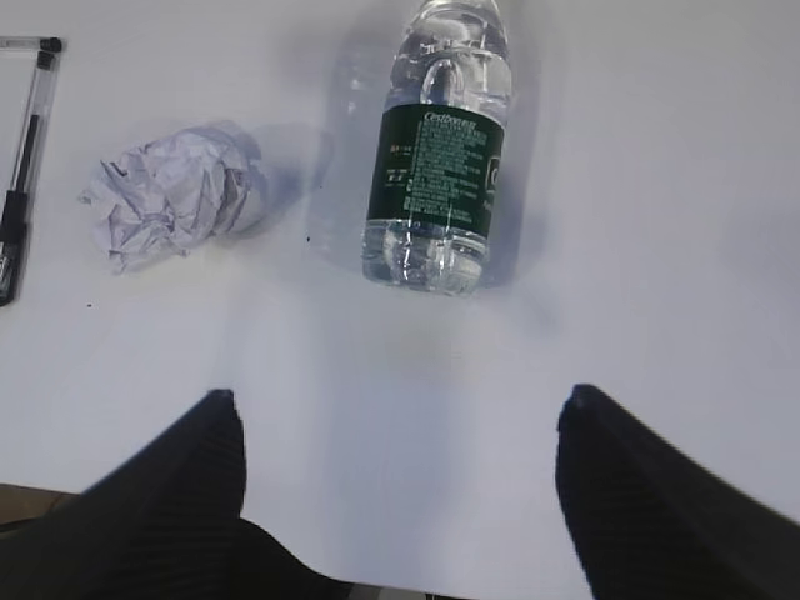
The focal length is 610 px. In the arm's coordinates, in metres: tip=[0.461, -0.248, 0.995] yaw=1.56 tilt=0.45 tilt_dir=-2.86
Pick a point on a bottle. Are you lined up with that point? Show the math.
Bottle: pixel (431, 200)
Going straight down, the gripper lands at: (443, 324)
Gap right in the image ≈ -0.002 m
Gap up in the image ≈ 0.059 m
Image right, in the arm's axes = (cos(yaw), sin(yaw)) = (cos(1.56), sin(1.56)) = (0.011, 1.000)
Image up, in the arm's axes = (-sin(yaw), cos(yaw)) = (-1.000, 0.011)
Move = gap right × image right + gap up × image up = -0.002 × (0.011, 1.000) + 0.059 × (-1.000, 0.011) = (-0.059, -0.001) m
Goal = tip + move = (0.461, -0.248) + (-0.059, -0.001) = (0.402, -0.249) m
Distance to move = √((-0.059)² + (-0.001)²) = 0.059 m
Lined up (within 0.02 m)? 0.059 ≥ 0.02, so no
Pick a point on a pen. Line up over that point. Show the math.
Pen: pixel (18, 196)
Going straight down, the gripper lands at: (443, 324)
Gap right in the image ≈ -0.240 m
Gap up in the image ≈ 0.072 m
Image right, in the arm's axes = (cos(yaw), sin(yaw)) = (cos(1.56), sin(1.56)) = (0.011, 1.000)
Image up, in the arm's axes = (-sin(yaw), cos(yaw)) = (-1.000, 0.011)
Move = gap right × image right + gap up × image up = -0.240 × (0.011, 1.000) + 0.072 × (-1.000, 0.011) = (-0.075, -0.239) m
Goal = tip + move = (0.461, -0.248) + (-0.075, -0.239) = (0.386, -0.487) m
Distance to move = √((-0.075)² + (-0.239)²) = 0.250 m
Lined up before the move (within 0.02 m)? 0.250 ≥ 0.02, so no
